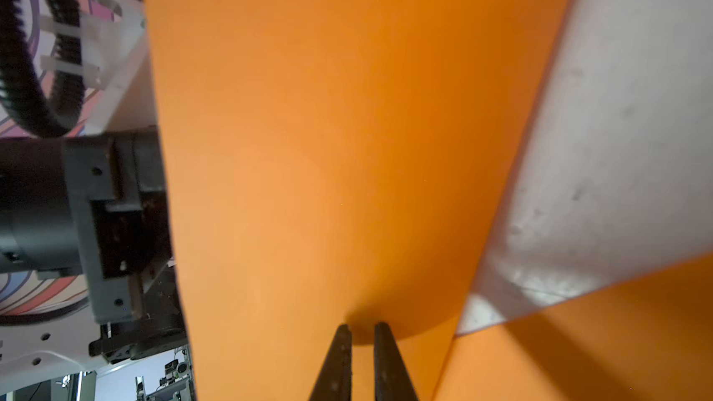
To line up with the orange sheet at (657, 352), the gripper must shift right.
